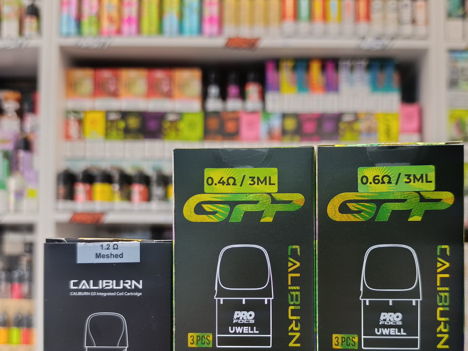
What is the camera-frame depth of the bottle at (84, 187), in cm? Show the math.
Opposite edges: (84, 169), (82, 202)
True size across the view ≈ 6.1 cm
Size in the image = √((84 - 82)² + (202 - 169)²) = 33 px
Focal length ≈ 480 px
Distance = focal length × true size / size in the image = 480 × 6.1 / 33 = 88.7 cm
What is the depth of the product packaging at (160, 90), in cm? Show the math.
Opposite edges: (160, 68), (160, 111)
True size across the view ≈ 8.4 cm
Size in the image = 111 - 68 = 43 px
Distance = focal length × true size / size in the image = 480 × 8.4 / 43 = 93.8 cm
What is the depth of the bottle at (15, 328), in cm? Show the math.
Opposite edges: (16, 313), (15, 344)
True size across the view ≈ 6.6 cm
Size in the image = √((16 - 15)² + (344 - 313)²) = 31 px
Distance = focal length × true size / size in the image = 480 × 6.6 / 31 = 102.2 cm
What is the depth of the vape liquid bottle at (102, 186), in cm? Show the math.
Opposite edges: (102, 170), (102, 201)
True size across the view ≈ 5.8 cm
Size in the image = 201 - 170 = 31 px
Distance = focal length × true size / size in the image = 480 × 5.8 / 31 = 89.8 cm
